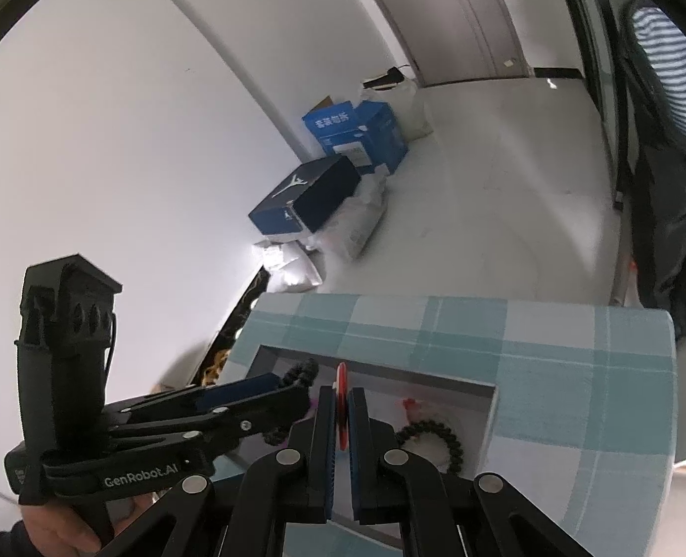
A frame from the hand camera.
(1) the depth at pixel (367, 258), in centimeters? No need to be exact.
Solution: 99 cm
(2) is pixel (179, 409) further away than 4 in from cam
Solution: Yes
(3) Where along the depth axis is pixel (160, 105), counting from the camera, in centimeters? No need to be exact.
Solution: 75 cm
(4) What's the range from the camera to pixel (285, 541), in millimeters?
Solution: 172 mm
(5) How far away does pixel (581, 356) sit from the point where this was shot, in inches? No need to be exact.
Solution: 6 in
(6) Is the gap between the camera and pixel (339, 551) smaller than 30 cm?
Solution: Yes
